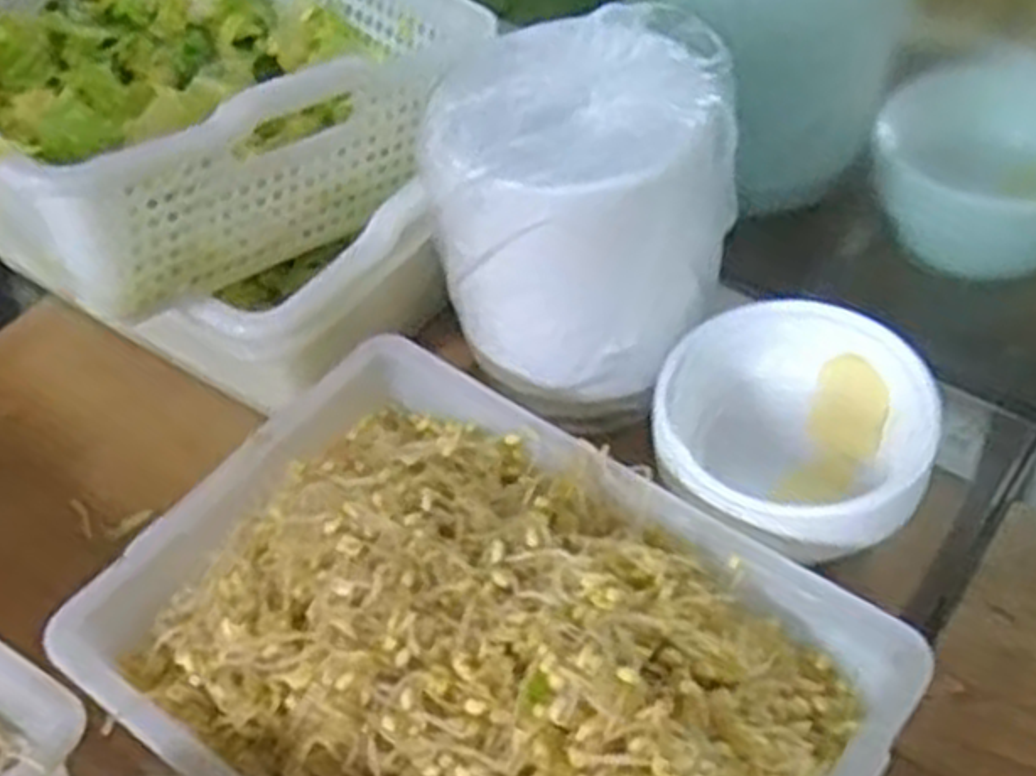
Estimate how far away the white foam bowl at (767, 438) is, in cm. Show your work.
Opposite edges: (649, 419), (943, 419)
Real size ≈ 17.7 cm
Apparent size = 943 - 649 = 294 px
Focal length ≈ 1250 px
Depth = focal length * real size / apparent size = 1250 * 17.7 / 294 = 75.3 cm
